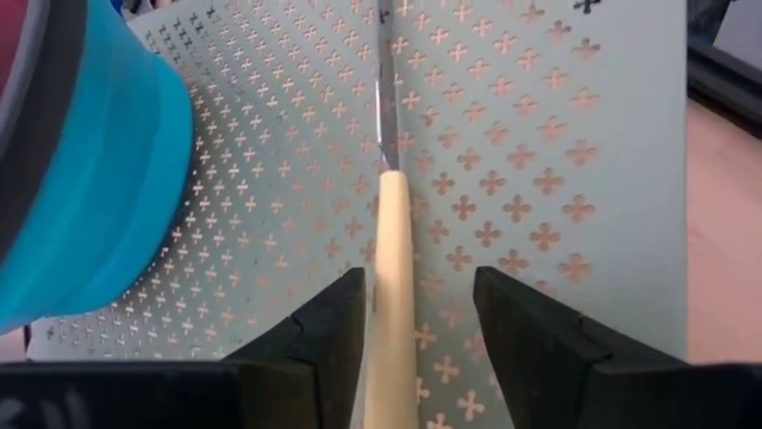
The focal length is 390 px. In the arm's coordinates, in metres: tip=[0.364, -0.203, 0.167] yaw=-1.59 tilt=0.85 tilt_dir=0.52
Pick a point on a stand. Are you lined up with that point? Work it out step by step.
Stand: at (548, 179)
Where the gripper would land if lowered vertically: (438, 289)
Offset right in the picture: about 0.036 m
Offset up in the picture: about 0.029 m
Picture right, in the arm's axes = (cos(yaw), sin(yaw)) = (cos(-1.59), sin(-1.59)) = (-0.019, -1.000)
Picture up, in the arm's axes = (-sin(yaw), cos(yaw)) = (1.000, -0.019)
Move = offset right * picture right + offset up * picture up = 0.036 * (-0.019, -1.000) + 0.029 * (1.000, -0.019) = (0.028, -0.037) m
Target = tip + move = (0.364, -0.203) + (0.028, -0.037) = (0.392, -0.240) m
Length of the move = sqrt(0.028^2 + (-0.037)^2) = 0.046 m
Lined up (within 0.02 m)? 0.046 >= 0.02, so no
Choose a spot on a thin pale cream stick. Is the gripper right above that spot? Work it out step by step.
Thin pale cream stick: at (393, 274)
Where the gripper would land if lowered vertically: (438, 289)
Offset right in the picture: about -0.009 m
Offset up in the picture: about 0.004 m
Picture right, in the arm's axes = (cos(yaw), sin(yaw)) = (cos(-1.59), sin(-1.59)) = (-0.019, -1.000)
Picture up, in the arm's axes = (-sin(yaw), cos(yaw)) = (1.000, -0.019)
Move = offset right * picture right + offset up * picture up = -0.009 * (-0.019, -1.000) + 0.004 * (1.000, -0.019) = (0.004, 0.009) m
Target = tip + move = (0.364, -0.203) + (0.004, 0.009) = (0.368, -0.194) m
Length of the move = sqrt(0.004^2 + 0.009^2) = 0.010 m
Lined up (within 0.02 m)? 0.010 < 0.02, so yes
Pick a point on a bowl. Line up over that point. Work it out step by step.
Bowl: at (82, 179)
Where the gripper would land if lowered vertically: (438, 289)
Offset right in the picture: about -0.101 m
Offset up in the picture: about 0.035 m
Picture right, in the arm's axes = (cos(yaw), sin(yaw)) = (cos(-1.59), sin(-1.59)) = (-0.019, -1.000)
Picture up, in the arm's axes = (-sin(yaw), cos(yaw)) = (1.000, -0.019)
Move = offset right * picture right + offset up * picture up = -0.101 * (-0.019, -1.000) + 0.035 * (1.000, -0.019) = (0.037, 0.100) m
Target = tip + move = (0.364, -0.203) + (0.037, 0.100) = (0.401, -0.103) m
Length of the move = sqrt(0.037^2 + 0.100^2) = 0.107 m
Lined up before moving (within 0.02 m)? 0.107 >= 0.02, so no
